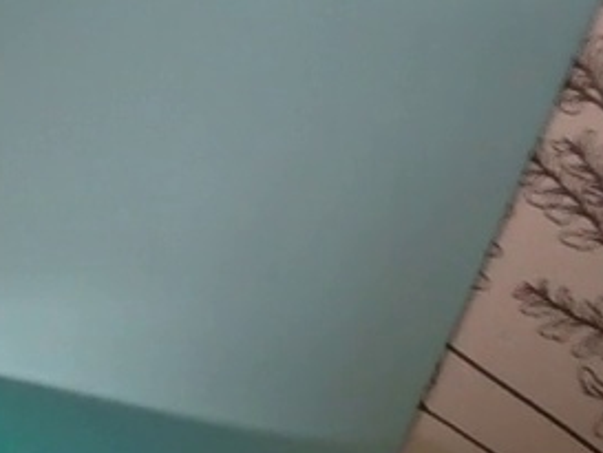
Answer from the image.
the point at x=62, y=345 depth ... 10.8 cm
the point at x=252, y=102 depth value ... 11.0 cm
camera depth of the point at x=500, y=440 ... 10.5 cm
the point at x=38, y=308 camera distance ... 10.7 cm
